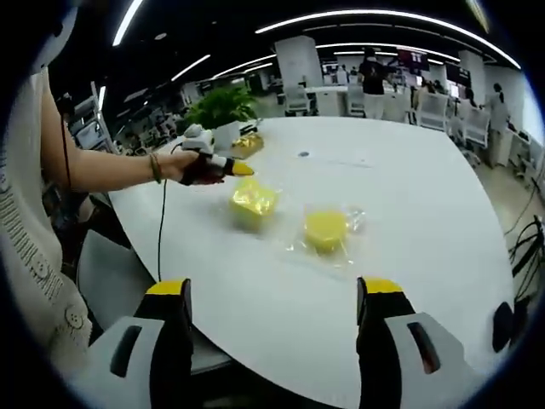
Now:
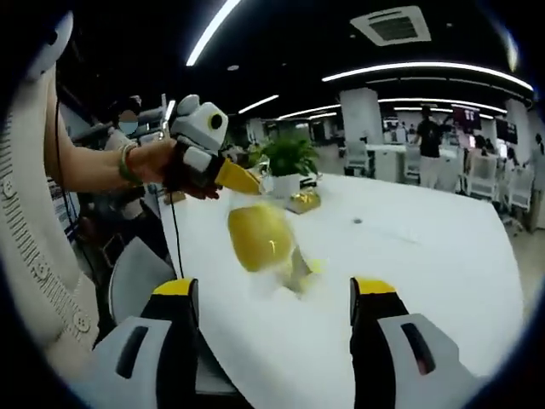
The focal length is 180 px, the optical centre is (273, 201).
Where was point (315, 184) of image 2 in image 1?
[256, 129]
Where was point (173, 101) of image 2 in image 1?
[103, 88]
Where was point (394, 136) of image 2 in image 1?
[335, 79]
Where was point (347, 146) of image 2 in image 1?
[285, 92]
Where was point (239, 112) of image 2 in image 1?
[172, 79]
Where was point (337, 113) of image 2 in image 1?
[273, 63]
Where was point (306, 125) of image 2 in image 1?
[242, 79]
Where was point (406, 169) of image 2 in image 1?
[350, 107]
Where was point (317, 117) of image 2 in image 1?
[252, 69]
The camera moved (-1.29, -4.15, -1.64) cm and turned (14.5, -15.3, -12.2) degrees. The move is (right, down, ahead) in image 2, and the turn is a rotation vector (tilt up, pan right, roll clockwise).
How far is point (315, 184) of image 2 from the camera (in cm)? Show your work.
In image 1: (256, 129)
Lens distortion: small
Without the rotation = (256, 129) rotated by (-14.5, 15.3, 12.2) degrees = (314, 180)
Parallax in y = 180 − 184 = -4 px, too small to triangulate
Depth by eye ≈ 109.3 cm
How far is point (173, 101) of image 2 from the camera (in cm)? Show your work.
In image 1: (103, 88)
Lens distortion: too large to triangulate
Depth by eye ≈ 348.7 cm
